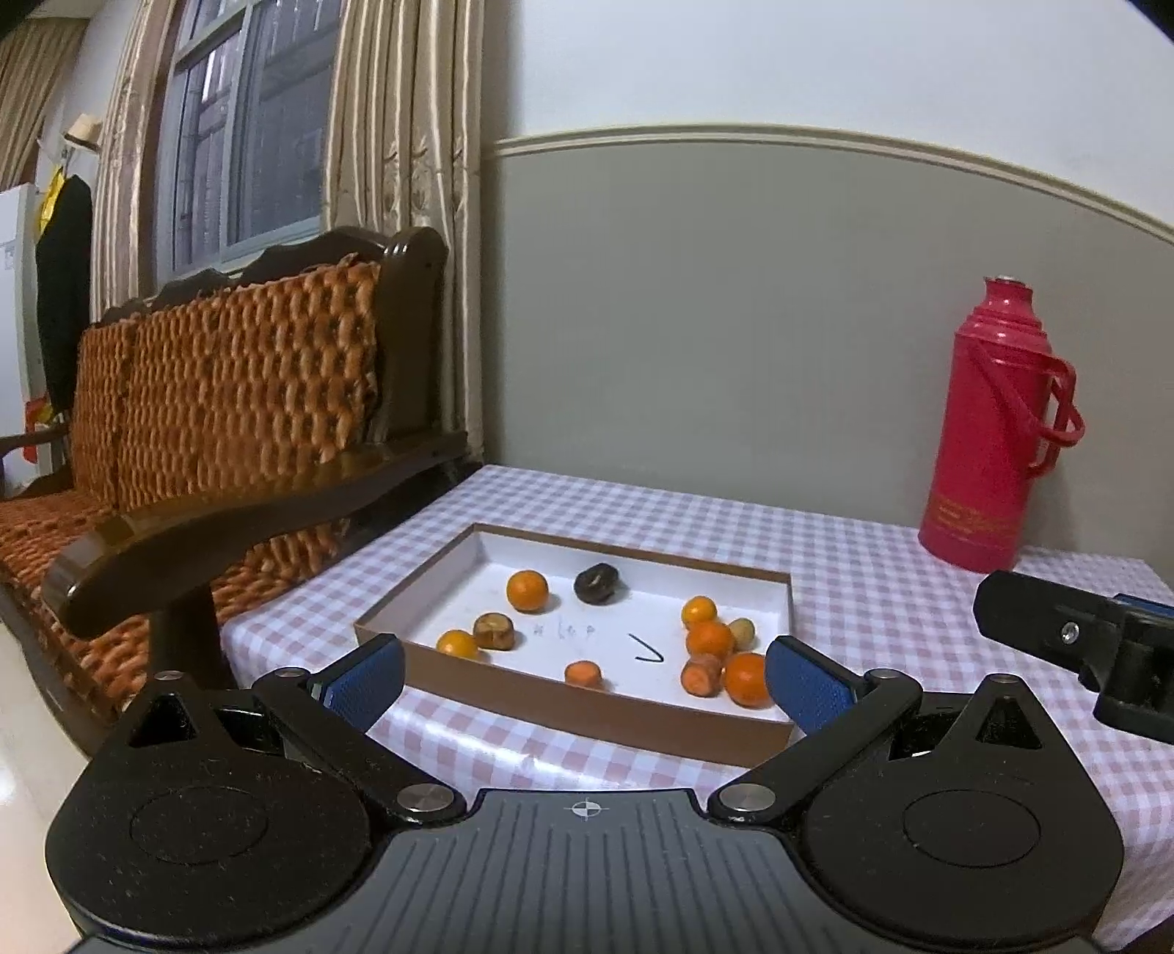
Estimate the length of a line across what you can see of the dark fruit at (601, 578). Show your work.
Physical span ≈ 4.5 cm
Edges: (580, 600), (614, 566)
Span in the image = √((614 − 580)² + (600 − 566)²) = 48 px
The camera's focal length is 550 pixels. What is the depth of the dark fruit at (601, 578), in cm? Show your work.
Depth = focal length × physical span / span in the image = 550 × 4.5 / 48 = 51.6 cm
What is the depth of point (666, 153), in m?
0.677
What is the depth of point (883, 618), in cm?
48.3
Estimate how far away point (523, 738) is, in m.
0.349
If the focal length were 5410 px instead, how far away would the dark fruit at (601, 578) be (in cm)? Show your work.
Depth = focal length × physical span / span in the image = 5410 × 4.5 / 48 = 507.2 cm
